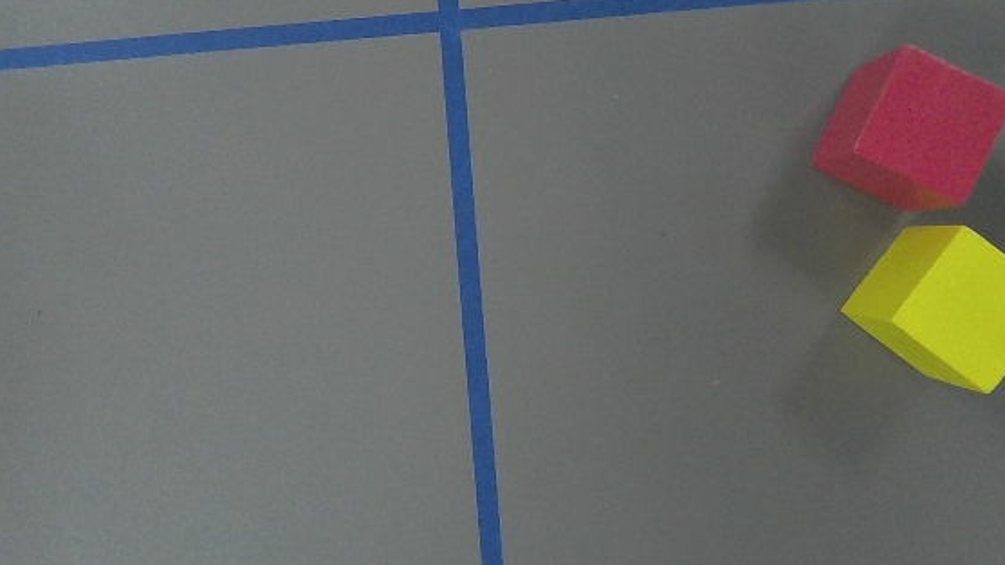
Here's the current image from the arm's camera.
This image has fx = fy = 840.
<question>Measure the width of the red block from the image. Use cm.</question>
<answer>6.3</answer>
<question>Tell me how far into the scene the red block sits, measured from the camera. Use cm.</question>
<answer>33.7</answer>
